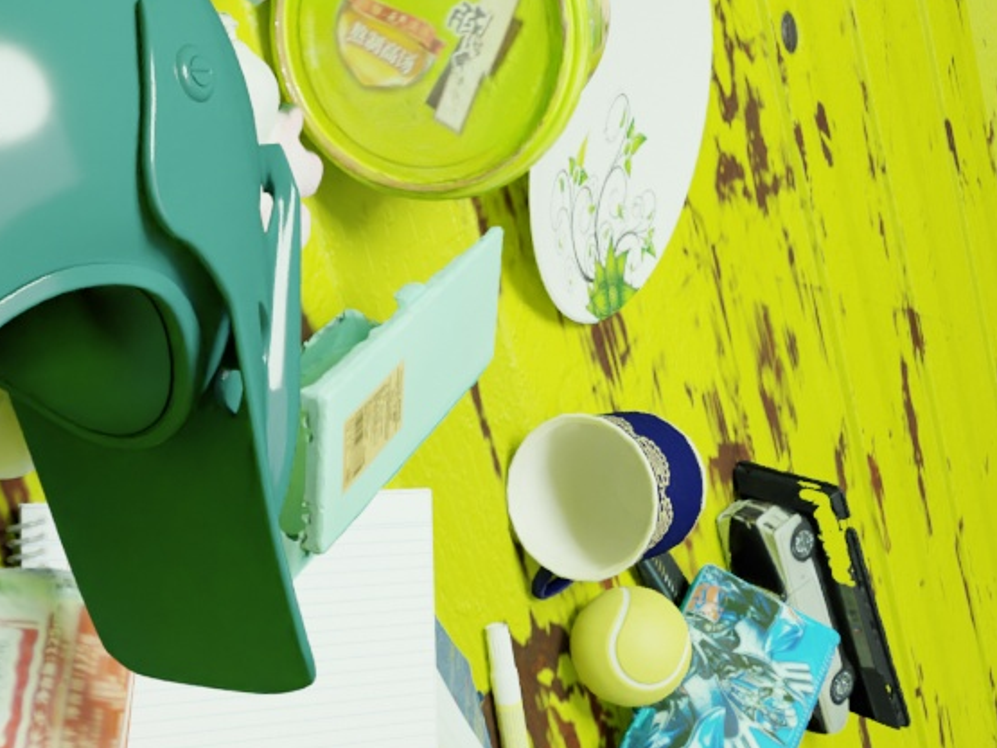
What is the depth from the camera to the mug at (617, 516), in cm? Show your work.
Edge pixels: (506, 495), (705, 495)
Physical size across the view ≈ 10.7 cm
Size in the image = 705 − 506 = 199 px
Focal length ≈ 1650 px
Distance = focal length × physical size / size in the image = 1650 × 10.7 / 199 = 88.7 cm
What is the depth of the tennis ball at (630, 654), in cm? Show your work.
Edge pixels: (569, 648), (692, 648)
Physical size across the view ≈ 6.7 cm
Size in the image = 692 − 569 = 123 px
Distance = focal length × physical size / size in the image = 1650 × 6.7 / 123 = 89.9 cm
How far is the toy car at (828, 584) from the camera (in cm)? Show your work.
Edge pixels: (758, 463), (832, 733)
Physical size across the view ≈ 18.2 cm
Size in the image = √((832 − 758)² + (733 − 463)²) = 280 px
Distance = focal length × physical size / size in the image = 1650 × 18.2 / 280 = 107.2 cm
